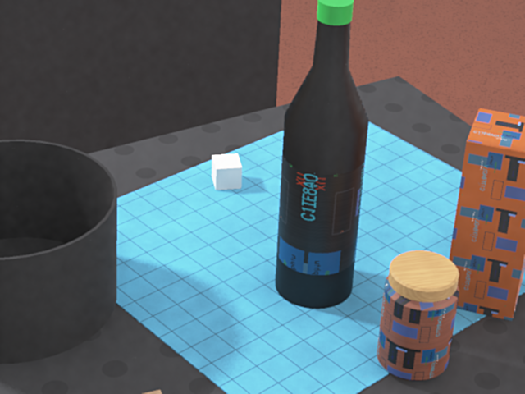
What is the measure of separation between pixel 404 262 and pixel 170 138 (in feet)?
1.50

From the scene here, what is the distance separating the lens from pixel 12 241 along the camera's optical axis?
122.8 centimetres

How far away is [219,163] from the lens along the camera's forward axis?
1325mm

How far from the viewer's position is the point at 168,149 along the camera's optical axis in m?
1.40

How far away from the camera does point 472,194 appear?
3.611 ft

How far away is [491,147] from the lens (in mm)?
1070

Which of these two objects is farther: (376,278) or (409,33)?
(409,33)

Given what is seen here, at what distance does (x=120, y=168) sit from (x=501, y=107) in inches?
89.11

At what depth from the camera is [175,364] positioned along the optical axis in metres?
1.09

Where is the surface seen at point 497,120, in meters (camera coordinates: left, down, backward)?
(-0.214, -0.070, -1.110)

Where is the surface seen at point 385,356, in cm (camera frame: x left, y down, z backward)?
(-10.8, 14.1, -107.7)

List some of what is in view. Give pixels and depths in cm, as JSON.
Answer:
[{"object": "block", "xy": [226, 171], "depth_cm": 132.1}, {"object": "box", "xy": [491, 216], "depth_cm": 110.6}]

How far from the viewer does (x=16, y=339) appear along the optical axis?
3.490 feet

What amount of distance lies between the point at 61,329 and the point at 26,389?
0.06 meters

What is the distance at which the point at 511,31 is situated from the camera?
3891 millimetres

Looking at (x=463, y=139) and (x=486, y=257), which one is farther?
(x=463, y=139)

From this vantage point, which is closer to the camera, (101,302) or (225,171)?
(101,302)

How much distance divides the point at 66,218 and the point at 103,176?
0.304 feet
